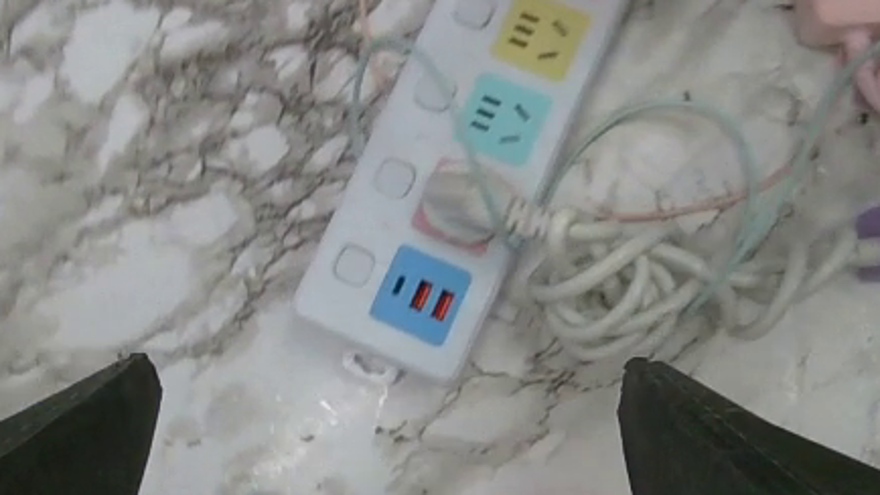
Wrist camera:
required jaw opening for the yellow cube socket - 1.3 inches
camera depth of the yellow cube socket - 13.7 inches
